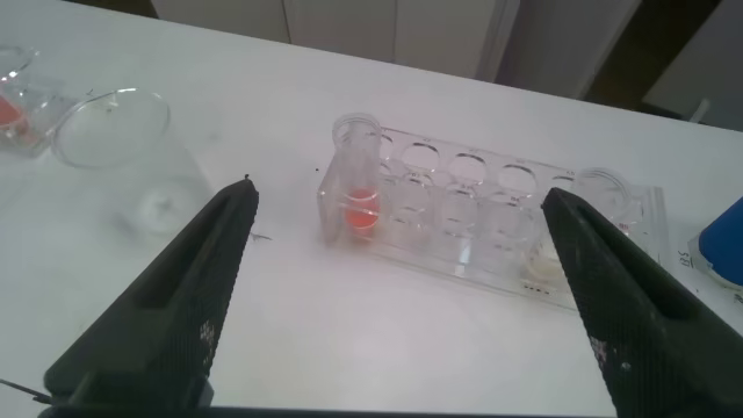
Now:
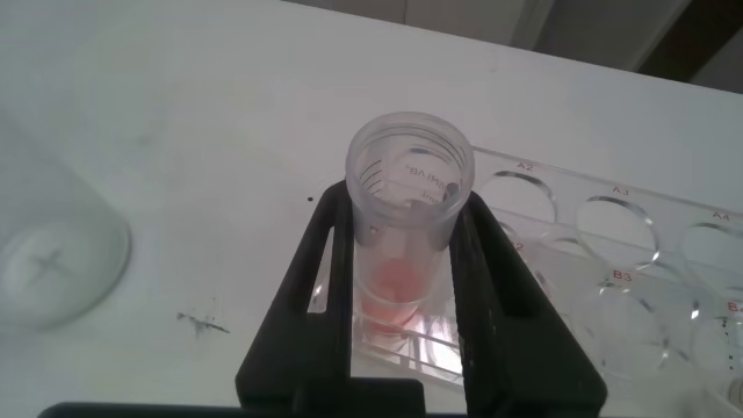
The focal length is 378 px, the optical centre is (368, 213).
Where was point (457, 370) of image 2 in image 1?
[401, 255]
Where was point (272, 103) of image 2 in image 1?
[292, 112]
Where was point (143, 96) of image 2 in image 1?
[210, 110]
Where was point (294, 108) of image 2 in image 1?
[306, 115]
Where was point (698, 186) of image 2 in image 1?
[559, 156]
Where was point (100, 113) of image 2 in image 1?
[184, 121]
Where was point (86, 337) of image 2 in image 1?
hidden
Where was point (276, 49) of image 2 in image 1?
[294, 77]
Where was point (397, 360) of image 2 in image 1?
[367, 251]
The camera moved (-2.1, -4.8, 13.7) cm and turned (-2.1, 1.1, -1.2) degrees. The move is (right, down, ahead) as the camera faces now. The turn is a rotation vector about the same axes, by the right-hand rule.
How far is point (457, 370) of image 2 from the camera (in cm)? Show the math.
In image 1: (401, 255)
Lens distortion: small
Without the rotation = (401, 255) rotated by (2.1, -1.1, 1.2) degrees = (393, 242)
Parallax in y = 242 - 370 = -128 px
Pixels from centre = 242 - 213 = 29 px
Depth = (focal length * move down - pixels from centre * move ahead) / parallax = (378 * (-4.8) - 29 * 13.7) / (-128) = (-1814.4 - 397.3) / (-128) = -2211.7 / (-128) = 17.3 cm
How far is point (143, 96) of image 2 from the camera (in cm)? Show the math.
In image 1: (210, 110)
Lens distortion: small
Without the rotation = (210, 110) rotated by (2.1, -1.1, 1.2) degrees = (202, 91)
Parallax in x = 202 - 143 = 59 px
Pixels from centre = 202 - 368 = -166 px
Depth = (focal length * move right - pixels from centre * move ahead) / parallax = (378 * (-2.1) - (-166) * 13.7) / 59 = (-793.8 - (-2274.2)) / 59 = 1480.4 / 59 = 25.1 cm
